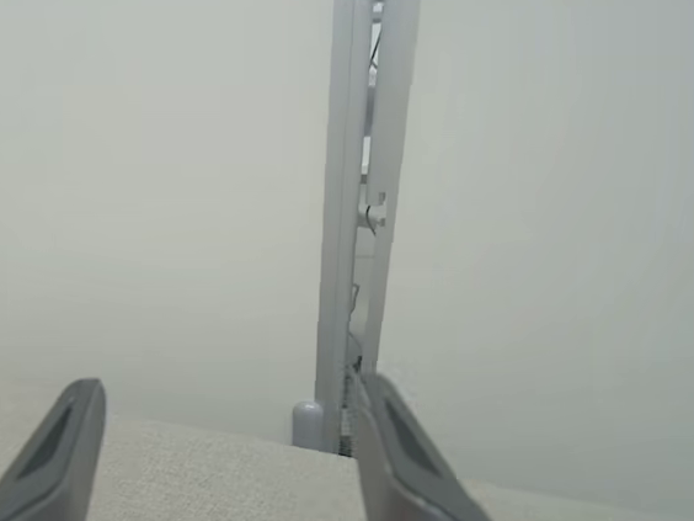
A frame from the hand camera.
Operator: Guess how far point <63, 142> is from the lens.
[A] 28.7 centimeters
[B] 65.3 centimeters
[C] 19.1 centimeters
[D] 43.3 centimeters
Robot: B
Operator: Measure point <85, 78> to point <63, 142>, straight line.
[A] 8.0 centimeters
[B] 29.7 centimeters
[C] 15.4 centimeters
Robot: A
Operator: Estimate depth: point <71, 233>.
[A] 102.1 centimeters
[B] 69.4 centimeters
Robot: B
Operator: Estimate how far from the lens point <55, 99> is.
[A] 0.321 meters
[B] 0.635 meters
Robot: B
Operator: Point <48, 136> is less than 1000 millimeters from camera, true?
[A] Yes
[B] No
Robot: A
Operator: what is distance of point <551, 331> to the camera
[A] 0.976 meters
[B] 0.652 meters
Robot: B
